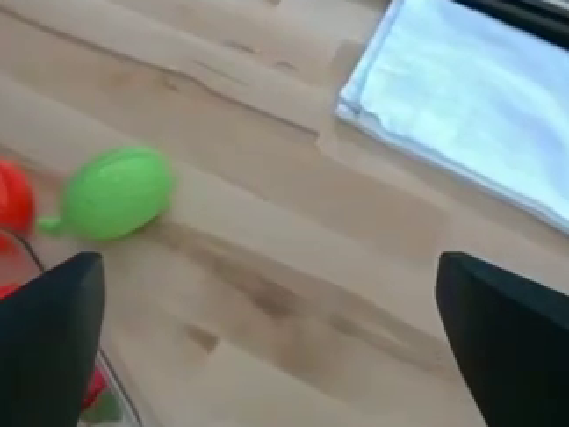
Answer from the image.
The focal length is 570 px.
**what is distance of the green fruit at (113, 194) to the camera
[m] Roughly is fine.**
~0.32 m

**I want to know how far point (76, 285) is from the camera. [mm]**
~86 mm

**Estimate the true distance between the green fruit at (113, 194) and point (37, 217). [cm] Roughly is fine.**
~7 cm

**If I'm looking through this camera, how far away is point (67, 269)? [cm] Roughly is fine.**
~9 cm

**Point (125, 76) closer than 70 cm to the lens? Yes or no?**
Yes

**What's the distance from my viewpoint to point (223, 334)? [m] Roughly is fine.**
~0.34 m

